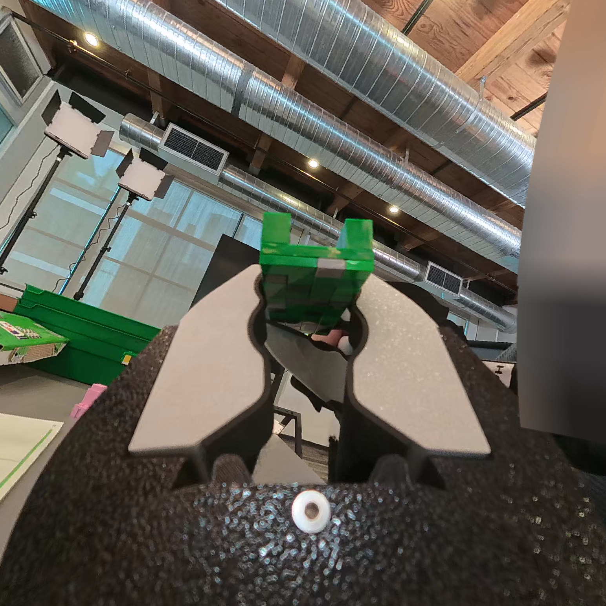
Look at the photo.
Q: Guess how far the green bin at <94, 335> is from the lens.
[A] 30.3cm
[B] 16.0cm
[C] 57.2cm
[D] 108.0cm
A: [C] 57.2cm
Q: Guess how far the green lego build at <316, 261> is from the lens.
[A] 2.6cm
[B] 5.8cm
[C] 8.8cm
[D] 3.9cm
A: [C] 8.8cm
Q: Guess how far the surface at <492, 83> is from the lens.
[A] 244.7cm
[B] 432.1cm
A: [A] 244.7cm
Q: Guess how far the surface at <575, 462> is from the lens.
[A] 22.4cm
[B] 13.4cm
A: [B] 13.4cm
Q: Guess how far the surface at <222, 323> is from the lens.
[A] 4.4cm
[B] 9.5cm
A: [B] 9.5cm
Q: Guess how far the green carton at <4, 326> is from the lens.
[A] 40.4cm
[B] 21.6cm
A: [A] 40.4cm
